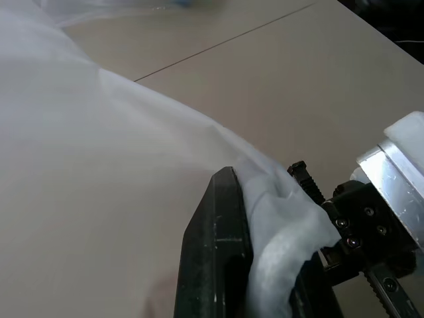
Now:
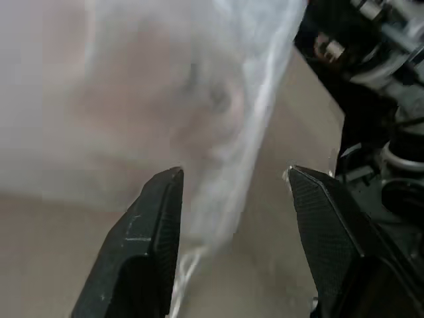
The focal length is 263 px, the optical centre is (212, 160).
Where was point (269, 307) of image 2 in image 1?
out of view
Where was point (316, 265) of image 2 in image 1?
on the gripper
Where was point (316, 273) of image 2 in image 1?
on the gripper
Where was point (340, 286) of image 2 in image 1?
on the gripper
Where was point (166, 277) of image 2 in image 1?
on the gripper
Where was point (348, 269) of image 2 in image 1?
on the gripper
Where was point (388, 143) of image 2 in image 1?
out of view
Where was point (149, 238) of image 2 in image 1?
on the gripper
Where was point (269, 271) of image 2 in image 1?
out of view
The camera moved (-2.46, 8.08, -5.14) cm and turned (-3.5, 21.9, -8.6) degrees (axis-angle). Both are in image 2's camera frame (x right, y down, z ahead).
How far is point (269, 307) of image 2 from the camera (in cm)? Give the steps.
Match in image 1: out of view, so can't triangulate
Estimated depth ≈ 21.5 cm
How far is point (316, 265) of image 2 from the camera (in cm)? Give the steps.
Match in image 1: it moves with the camera, so can't triangulate
Estimated depth ≈ 7.2 cm
